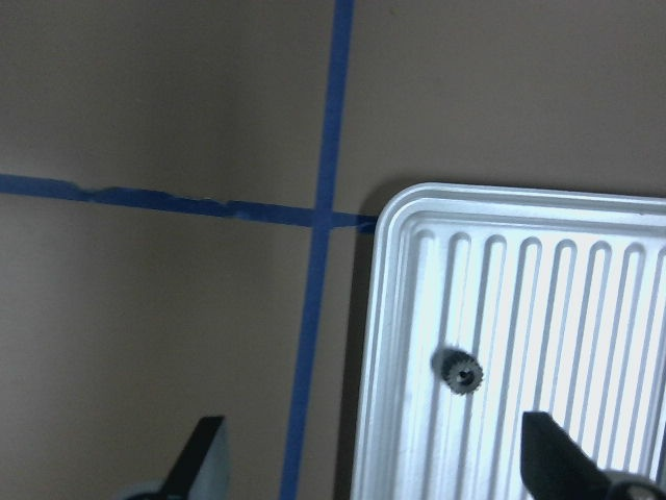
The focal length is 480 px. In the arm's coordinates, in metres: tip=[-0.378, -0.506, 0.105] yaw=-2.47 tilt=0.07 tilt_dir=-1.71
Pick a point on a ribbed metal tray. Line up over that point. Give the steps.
Ribbed metal tray: pixel (583, 311)
Going straight down, the gripper lands at: (346, 341)
Gap right in the image: about 0.134 m
Gap up in the image: about 0.013 m
Image right, in the arm's axes = (cos(yaw), sin(yaw)) = (cos(-2.47), sin(-2.47)) = (-0.783, -0.622)
Image up, in the arm's axes = (-sin(yaw), cos(yaw)) = (0.622, -0.783)
Move = gap right * image right + gap up * image up = 0.134 * (-0.783, -0.622) + 0.013 * (0.622, -0.783) = (-0.097, -0.094) m
New position = tip + move = (-0.378, -0.506) + (-0.097, -0.094) = (-0.475, -0.600) m
Distance to move = sqrt((-0.097)^2 + (-0.094)^2) = 0.135 m
Lined up to begin with (within 0.02 m)? 0.135 >= 0.02, so no
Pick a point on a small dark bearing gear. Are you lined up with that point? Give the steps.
Small dark bearing gear: pixel (458, 372)
Going straight down, the gripper lands at: (346, 341)
Gap right in the image: about 0.059 m
Gap up in the image: about -0.015 m
Image right, in the arm's axes = (cos(yaw), sin(yaw)) = (cos(-2.47), sin(-2.47)) = (-0.783, -0.622)
Image up, in the arm's axes = (-sin(yaw), cos(yaw)) = (0.622, -0.783)
Move = gap right * image right + gap up * image up = 0.059 * (-0.783, -0.622) + (-0.015) * (0.622, -0.783) = (-0.056, -0.025) m
New position = tip + move = (-0.378, -0.506) + (-0.056, -0.025) = (-0.434, -0.531) m
Distance to move = sqrt((-0.056)^2 + (-0.025)^2) = 0.061 m
Lined up (within 0.02 m)? 0.061 >= 0.02, so no
